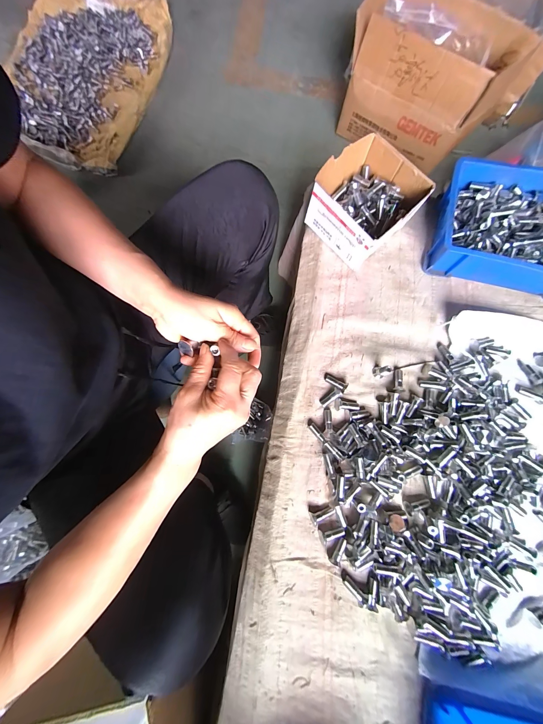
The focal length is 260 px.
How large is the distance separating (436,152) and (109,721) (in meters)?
1.520

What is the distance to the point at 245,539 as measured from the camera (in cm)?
60.2

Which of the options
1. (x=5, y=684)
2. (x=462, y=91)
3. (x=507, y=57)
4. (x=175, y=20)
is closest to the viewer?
(x=5, y=684)

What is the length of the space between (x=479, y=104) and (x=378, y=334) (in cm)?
76.4

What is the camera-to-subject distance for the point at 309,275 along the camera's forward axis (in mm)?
454

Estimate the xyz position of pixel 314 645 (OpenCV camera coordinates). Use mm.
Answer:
(58, 381, 350)

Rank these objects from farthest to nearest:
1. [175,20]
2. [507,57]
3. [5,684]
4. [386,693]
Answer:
[175,20], [507,57], [386,693], [5,684]

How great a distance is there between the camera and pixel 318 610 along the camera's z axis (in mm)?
354

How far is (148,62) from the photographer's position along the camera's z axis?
3.053 feet

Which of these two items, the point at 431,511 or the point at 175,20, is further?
the point at 175,20

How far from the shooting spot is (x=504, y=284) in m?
0.451

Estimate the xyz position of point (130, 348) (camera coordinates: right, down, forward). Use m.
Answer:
(-0.198, -0.019, 0.365)

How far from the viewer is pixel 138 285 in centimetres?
25.5

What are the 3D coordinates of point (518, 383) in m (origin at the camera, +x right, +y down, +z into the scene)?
(0.408, 0.036, 0.429)

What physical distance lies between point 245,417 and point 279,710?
401 millimetres

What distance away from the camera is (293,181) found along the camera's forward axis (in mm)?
839

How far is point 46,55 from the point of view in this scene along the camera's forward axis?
0.935 meters

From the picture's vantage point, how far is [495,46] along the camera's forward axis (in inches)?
29.51

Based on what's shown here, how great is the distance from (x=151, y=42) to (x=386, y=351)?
1.425 meters

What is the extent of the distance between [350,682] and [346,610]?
81mm

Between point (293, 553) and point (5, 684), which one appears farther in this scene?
point (293, 553)

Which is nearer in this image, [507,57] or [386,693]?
[386,693]

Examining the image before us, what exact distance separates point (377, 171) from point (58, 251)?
49.1 centimetres
